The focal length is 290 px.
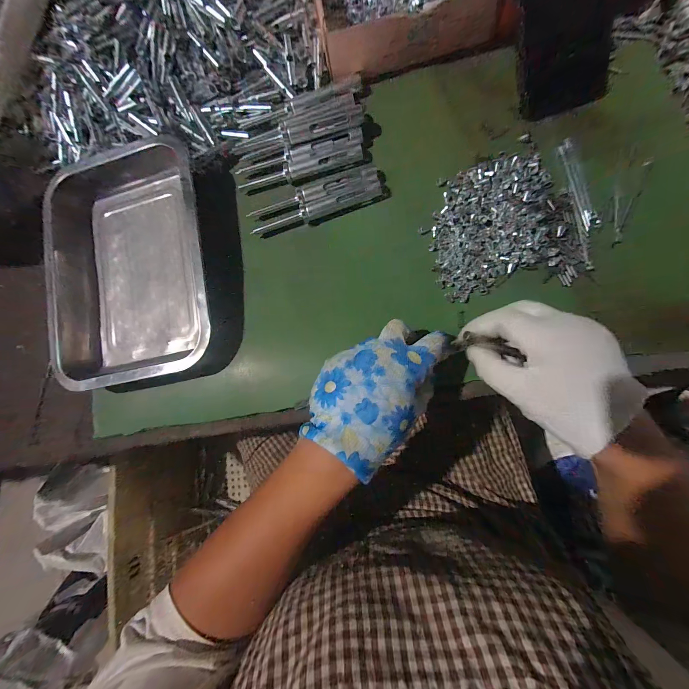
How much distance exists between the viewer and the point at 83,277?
1.138ft

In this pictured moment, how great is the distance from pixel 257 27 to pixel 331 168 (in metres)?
0.182

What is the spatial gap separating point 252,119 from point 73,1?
212 mm

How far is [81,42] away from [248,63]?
177mm

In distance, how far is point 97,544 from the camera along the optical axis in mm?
716

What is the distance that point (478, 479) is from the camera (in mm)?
361

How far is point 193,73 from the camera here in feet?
1.093

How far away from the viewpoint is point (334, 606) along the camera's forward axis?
0.643ft

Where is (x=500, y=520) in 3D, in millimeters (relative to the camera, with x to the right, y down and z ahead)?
(174, 196, 328)

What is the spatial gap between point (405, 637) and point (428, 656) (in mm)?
15

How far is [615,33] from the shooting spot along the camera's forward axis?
0.287m

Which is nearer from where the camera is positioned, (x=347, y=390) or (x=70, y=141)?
(x=347, y=390)

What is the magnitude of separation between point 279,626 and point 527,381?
23.9cm

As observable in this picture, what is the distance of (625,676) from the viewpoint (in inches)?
6.03

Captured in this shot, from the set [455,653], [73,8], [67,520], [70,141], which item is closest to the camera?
[455,653]

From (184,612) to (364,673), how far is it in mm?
143

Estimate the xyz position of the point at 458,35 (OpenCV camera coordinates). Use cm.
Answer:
(11.8, -31.9, 30.4)

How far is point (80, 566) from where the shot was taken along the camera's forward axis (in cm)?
67.8

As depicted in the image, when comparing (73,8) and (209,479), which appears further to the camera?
(209,479)

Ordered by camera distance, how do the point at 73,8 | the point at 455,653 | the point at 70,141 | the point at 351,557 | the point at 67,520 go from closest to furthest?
the point at 455,653, the point at 351,557, the point at 73,8, the point at 70,141, the point at 67,520

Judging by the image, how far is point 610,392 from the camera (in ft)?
0.602

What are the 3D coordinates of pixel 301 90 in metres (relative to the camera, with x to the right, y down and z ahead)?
(-0.049, -0.292, 0.339)

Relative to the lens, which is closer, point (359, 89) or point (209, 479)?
point (359, 89)
